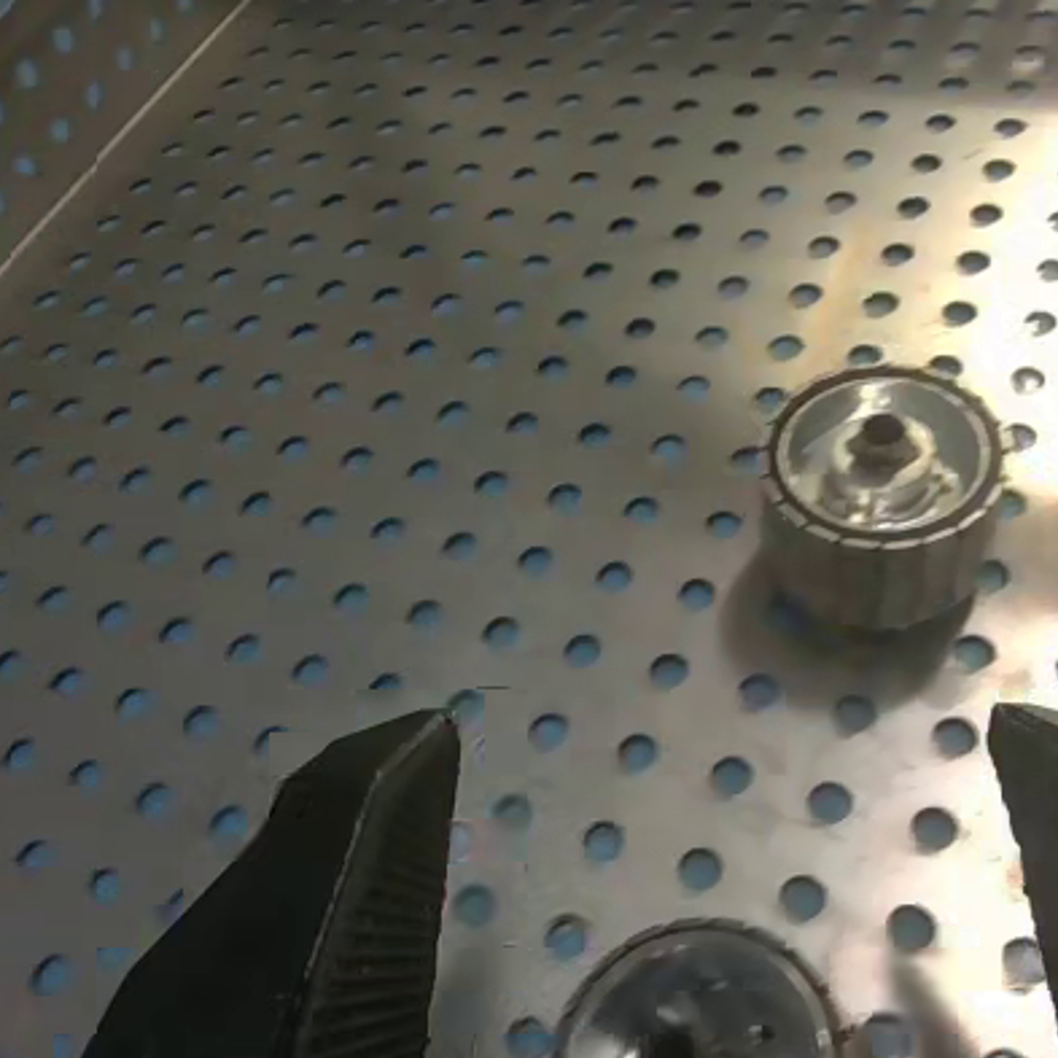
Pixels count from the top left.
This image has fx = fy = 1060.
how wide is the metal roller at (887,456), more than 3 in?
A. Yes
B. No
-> B
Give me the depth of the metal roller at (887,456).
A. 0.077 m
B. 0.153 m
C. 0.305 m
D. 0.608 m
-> B
